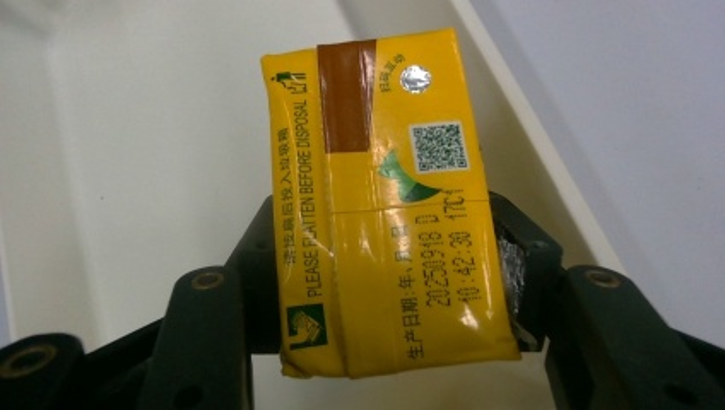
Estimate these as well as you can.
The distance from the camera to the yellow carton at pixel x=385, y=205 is 7 cm.
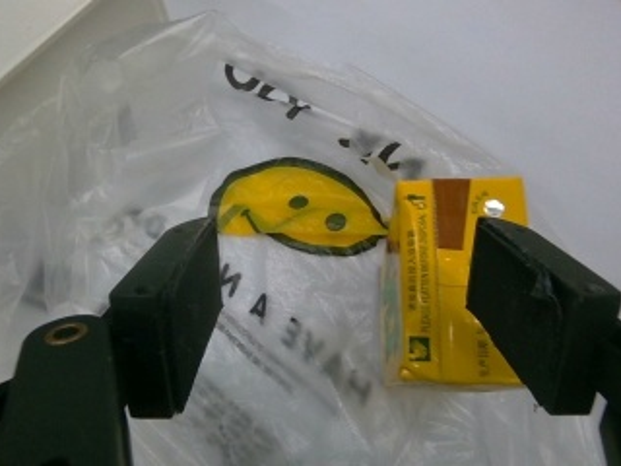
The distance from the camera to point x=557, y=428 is 19 cm.
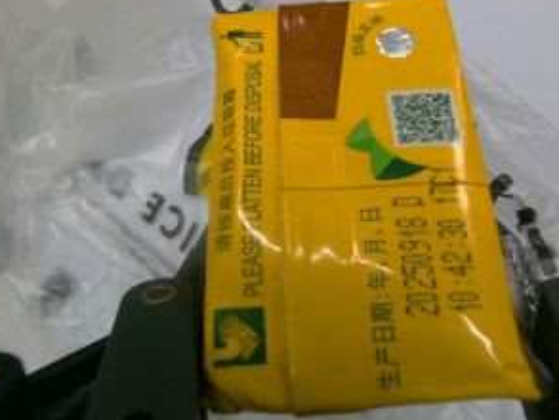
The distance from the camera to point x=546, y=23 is 21 cm.
